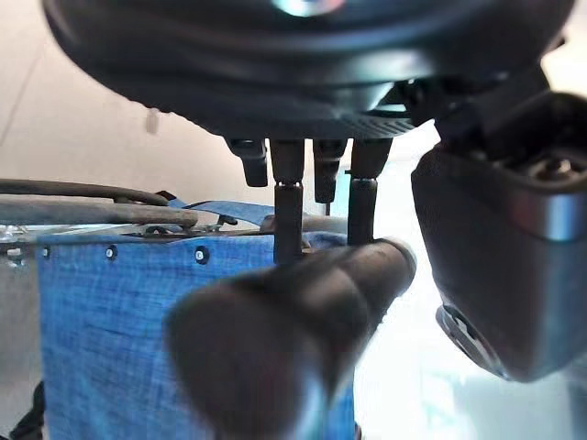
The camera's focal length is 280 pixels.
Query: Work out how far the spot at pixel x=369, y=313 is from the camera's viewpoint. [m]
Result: It's 0.068 meters away.
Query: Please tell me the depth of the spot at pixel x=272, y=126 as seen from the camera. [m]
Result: Depth: 0.073 meters.
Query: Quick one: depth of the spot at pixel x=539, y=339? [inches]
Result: I'd say 2.4 inches.
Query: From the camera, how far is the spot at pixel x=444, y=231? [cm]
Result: It's roughly 7.1 centimeters from the lens.
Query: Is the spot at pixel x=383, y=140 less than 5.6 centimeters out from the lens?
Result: No
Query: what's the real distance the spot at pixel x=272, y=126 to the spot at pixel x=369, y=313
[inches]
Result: Roughly 2.1 inches in a straight line.
